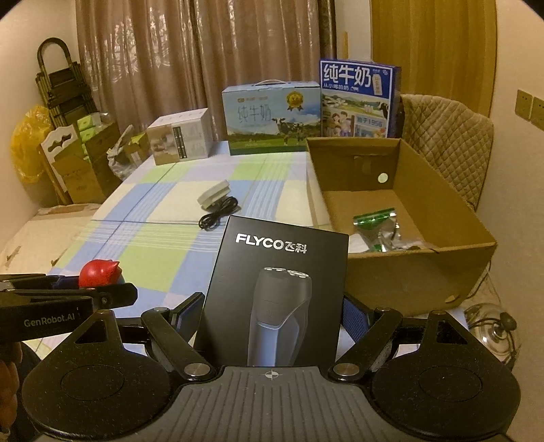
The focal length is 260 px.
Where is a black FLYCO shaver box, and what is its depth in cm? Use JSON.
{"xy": [275, 292], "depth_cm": 12.4}
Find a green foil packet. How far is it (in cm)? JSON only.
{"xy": [376, 226], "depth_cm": 40.3}
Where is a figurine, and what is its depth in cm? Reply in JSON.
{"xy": [99, 273], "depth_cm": 17.2}
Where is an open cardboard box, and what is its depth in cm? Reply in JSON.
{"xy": [408, 272], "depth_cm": 24.0}
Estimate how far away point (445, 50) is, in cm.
50.5
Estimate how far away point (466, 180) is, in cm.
71.5
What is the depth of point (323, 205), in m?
0.302
